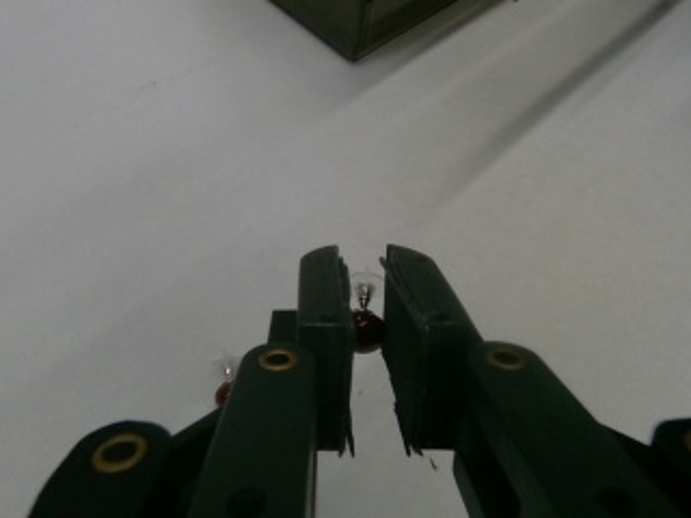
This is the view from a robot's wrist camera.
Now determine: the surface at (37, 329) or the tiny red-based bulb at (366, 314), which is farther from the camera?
The surface at (37, 329)
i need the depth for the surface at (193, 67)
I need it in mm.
Around 220 mm
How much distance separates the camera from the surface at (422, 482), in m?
Around 0.147 m
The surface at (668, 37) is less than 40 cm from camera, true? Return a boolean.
True
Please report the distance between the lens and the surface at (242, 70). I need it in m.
Around 0.224 m
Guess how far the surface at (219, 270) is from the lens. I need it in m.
Around 0.172 m
